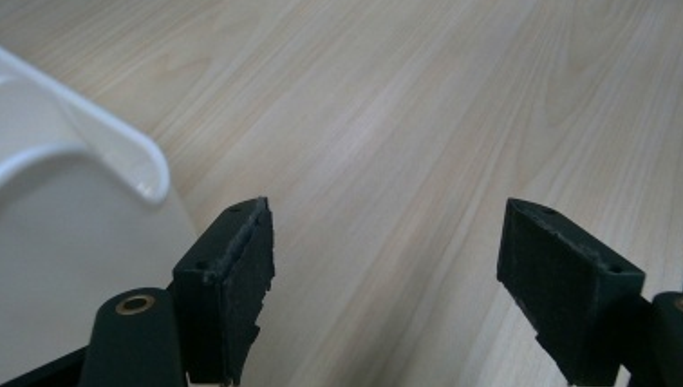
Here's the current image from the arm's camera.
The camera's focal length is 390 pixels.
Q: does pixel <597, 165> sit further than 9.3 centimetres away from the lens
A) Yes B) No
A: A
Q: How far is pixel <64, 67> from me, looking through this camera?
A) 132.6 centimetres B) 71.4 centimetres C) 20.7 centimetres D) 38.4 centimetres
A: C
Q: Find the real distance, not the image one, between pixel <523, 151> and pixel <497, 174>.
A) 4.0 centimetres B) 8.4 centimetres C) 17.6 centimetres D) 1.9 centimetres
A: D
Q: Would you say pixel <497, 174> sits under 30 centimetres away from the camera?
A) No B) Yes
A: B
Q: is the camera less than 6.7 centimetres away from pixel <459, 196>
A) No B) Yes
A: A
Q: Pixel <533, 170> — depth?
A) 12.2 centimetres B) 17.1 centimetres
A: B
